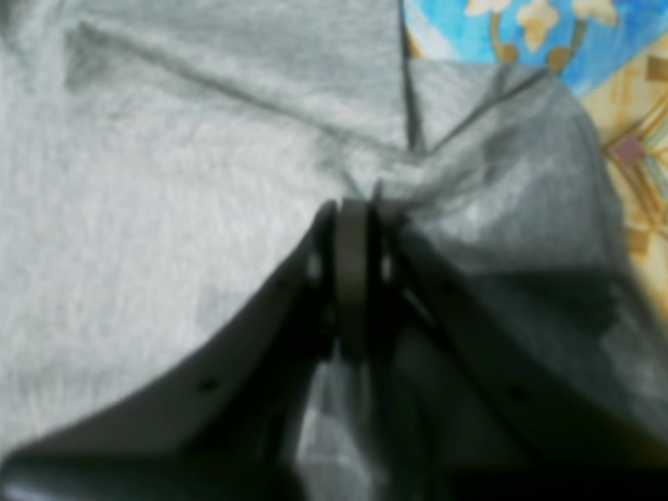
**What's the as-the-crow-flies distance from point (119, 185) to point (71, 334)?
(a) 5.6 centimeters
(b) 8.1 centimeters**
a

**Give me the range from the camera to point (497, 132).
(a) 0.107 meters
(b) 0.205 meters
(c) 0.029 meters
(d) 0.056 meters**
a

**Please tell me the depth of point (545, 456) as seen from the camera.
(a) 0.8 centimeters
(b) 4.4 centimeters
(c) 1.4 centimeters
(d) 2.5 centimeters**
b

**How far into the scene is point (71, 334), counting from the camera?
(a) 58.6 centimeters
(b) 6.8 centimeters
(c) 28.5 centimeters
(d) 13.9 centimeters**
d

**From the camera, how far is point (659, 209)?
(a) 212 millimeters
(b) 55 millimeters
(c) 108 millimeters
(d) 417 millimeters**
c

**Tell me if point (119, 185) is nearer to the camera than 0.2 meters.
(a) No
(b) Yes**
b

